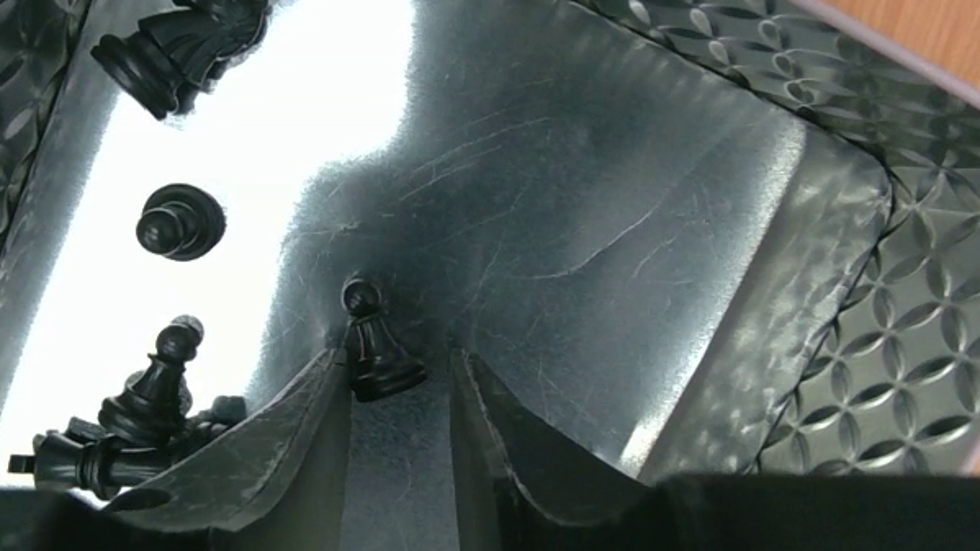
Q: Mirror the photo across its vertical centre line. From the black knight, which way is the black pawn now, right or left?
A: right B: left
A: B
Q: If a spotlight sweeping sideways lit the black pawn first and then the black knight, which way was it moving, right or left?
A: left B: right
A: A
Q: Turning the camera which way, left or right, would fail to move the silver tray seen at x=957, y=306 toward the centre of the frame?
A: left B: right
A: A
